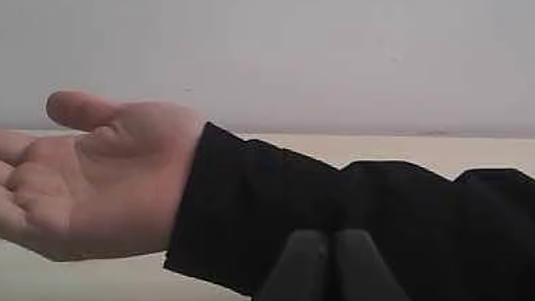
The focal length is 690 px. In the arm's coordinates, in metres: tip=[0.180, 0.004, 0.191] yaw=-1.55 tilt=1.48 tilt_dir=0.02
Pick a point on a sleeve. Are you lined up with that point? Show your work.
Sleeve: at (507, 272)
Spot straight below the gripper: below the image
Error right in the image ≈ 0.082 m
Error up in the image ≈ 0.145 m
Image right, in the arm's axes = (cos(yaw), sin(yaw)) = (cos(-1.55), sin(-1.55)) = (0.021, -1.000)
Image up, in the arm's axes = (-sin(yaw), cos(yaw)) = (1.000, 0.021)
Move = error right · image right + error up · image up = 0.082 · (0.021, -1.000) + 0.145 · (1.000, 0.021) = (0.147, -0.079) m
Goal = tip + move = (0.180, 0.004) + (0.147, -0.079) = (0.327, -0.075) m
Distance to move = √(0.147² + (-0.079)²) = 0.167 m
Lined up (within 0.02 m)? 0.167 ≥ 0.02, so no
